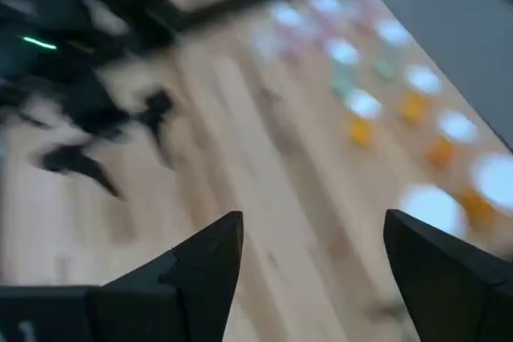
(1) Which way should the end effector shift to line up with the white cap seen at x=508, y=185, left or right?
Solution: Right
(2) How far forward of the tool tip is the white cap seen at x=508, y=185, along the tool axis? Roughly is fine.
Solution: About 13 centimeters
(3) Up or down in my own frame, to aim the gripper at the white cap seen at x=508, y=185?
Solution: Down
